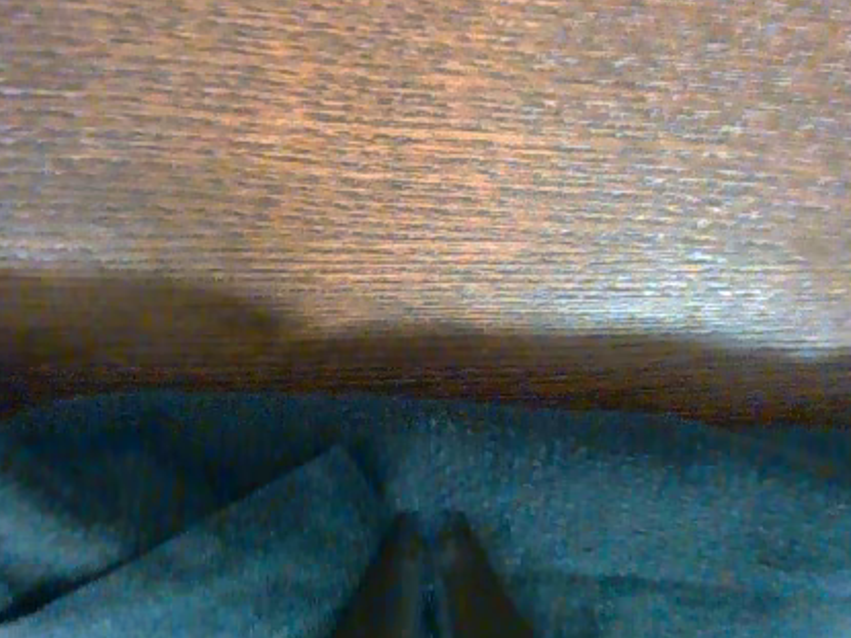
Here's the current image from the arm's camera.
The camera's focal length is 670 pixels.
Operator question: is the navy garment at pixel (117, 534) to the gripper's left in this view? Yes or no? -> yes
